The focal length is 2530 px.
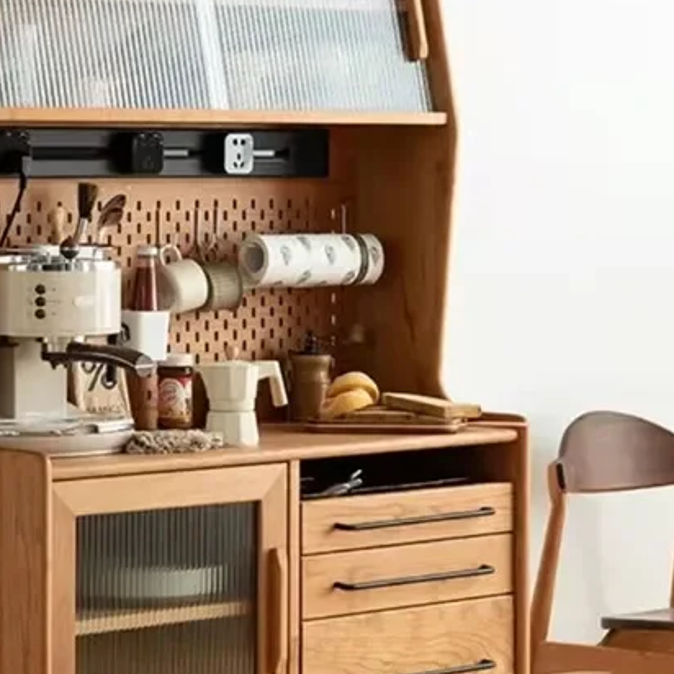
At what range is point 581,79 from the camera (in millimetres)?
4876

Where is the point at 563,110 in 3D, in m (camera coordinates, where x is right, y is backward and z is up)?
(0.43, -4.85, 0.43)

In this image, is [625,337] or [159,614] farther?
[625,337]

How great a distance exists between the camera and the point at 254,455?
3872mm

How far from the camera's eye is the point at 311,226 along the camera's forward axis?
14.6 feet

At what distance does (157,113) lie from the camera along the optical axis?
3911 millimetres

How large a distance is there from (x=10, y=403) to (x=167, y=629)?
414mm

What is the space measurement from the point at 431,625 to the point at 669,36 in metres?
1.51

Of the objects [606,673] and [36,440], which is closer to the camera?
[36,440]

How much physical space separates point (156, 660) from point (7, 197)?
0.80 metres

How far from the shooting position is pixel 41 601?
3632mm

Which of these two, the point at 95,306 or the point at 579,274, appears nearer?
the point at 95,306

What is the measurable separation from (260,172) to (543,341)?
80cm

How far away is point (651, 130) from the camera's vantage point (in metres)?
5.01

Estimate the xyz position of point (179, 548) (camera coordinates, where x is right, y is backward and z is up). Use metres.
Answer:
(-0.24, -3.82, -0.32)

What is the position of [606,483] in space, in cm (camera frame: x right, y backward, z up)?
(50, -473, -27)

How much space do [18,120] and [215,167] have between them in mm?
580

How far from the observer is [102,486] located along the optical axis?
3.69m

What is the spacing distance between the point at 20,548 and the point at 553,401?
1491 mm

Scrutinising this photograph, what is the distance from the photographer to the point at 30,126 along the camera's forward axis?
4025 millimetres

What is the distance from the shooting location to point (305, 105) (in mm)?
4114
